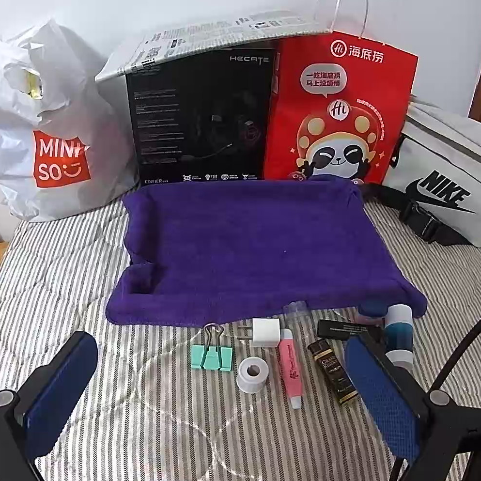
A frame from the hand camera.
(1) Setting something down next to the blue-white bottle @ 399,333 but not between the blue-white bottle @ 399,333 and the pink tube, which side of the blue-white bottle @ 399,333 should it go, right or left?
Solution: right
(2) A tight bounding box around the pink tube must grow to also include the blue-white bottle @ 399,333. Which side edge has to be pushed outward, the left or right one?
Solution: right
(3) The white Miniso bag @ 52,141 would fall on which page of a book spread, left or right, if the image is printed as-is?
Solution: left
